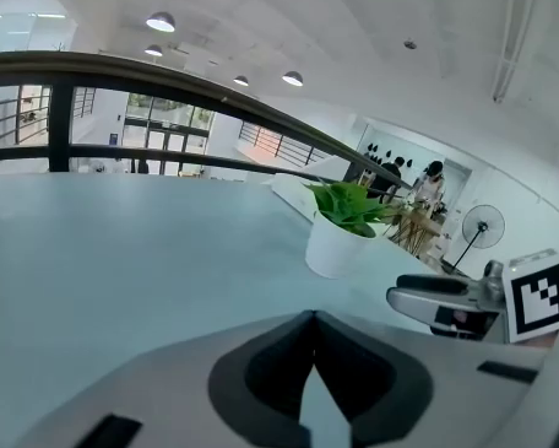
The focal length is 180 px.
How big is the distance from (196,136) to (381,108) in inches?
239.53

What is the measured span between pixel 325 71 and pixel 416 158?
3.442 metres

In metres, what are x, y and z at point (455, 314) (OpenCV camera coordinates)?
(0.164, 0.090, 0.119)

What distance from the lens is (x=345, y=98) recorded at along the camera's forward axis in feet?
12.456

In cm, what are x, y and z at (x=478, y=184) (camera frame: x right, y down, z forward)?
(412.7, -81.9, 249.1)

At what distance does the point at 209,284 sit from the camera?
0.214 metres

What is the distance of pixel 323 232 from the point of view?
0.268 meters

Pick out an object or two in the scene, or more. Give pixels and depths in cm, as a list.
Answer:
- pot (340,243): 25.7 cm

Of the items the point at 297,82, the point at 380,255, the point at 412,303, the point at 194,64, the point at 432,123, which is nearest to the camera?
the point at 412,303

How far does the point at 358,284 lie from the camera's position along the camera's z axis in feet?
0.990

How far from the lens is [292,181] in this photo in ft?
1.802

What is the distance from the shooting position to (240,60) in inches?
185.25

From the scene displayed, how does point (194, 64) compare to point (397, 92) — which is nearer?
point (397, 92)

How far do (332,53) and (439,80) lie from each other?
2589mm

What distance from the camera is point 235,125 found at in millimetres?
6437

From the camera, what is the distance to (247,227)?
14.02 inches

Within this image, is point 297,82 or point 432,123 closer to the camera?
point 432,123

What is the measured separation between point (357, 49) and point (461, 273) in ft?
17.090
